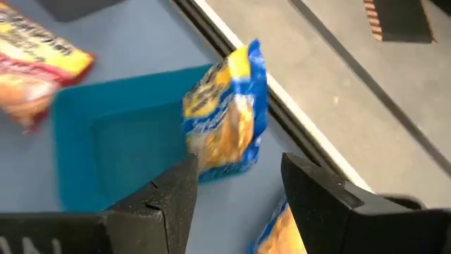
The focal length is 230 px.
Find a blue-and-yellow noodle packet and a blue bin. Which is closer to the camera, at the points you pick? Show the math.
Blue-and-yellow noodle packet: pixel (225, 112), depth ≈ 21.1 cm
Blue bin: pixel (106, 141), depth ≈ 27.7 cm
Compare the depths: 21.1 < 27.7
Closer: blue-and-yellow noodle packet
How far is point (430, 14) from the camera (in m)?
1.627
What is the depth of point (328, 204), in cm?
6.9
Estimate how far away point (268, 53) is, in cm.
131.4
